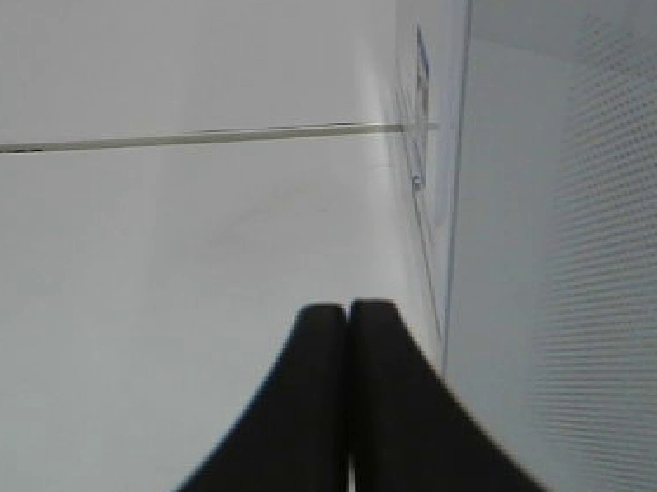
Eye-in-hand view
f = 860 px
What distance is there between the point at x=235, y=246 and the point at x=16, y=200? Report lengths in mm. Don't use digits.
One hundred thirty-two millimetres.
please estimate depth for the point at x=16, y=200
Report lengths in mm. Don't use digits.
Four hundred seventy-three millimetres.
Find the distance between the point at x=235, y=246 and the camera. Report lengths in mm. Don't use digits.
Four hundred thirty-two millimetres.
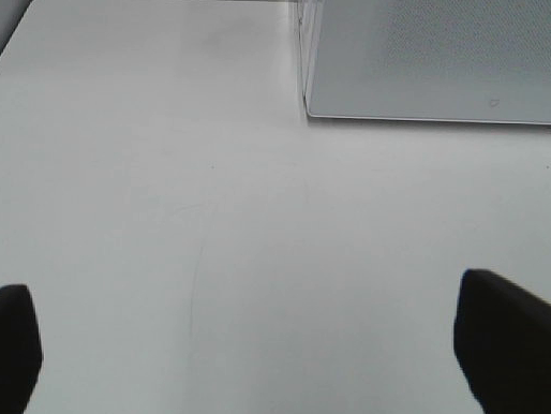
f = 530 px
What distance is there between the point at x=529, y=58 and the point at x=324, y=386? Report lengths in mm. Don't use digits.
Three hundred thirty-two millimetres.
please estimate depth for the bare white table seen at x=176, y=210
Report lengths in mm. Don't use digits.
Four hundred fifty-six millimetres.
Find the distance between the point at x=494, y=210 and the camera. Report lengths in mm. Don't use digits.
Four hundred seventy millimetres.
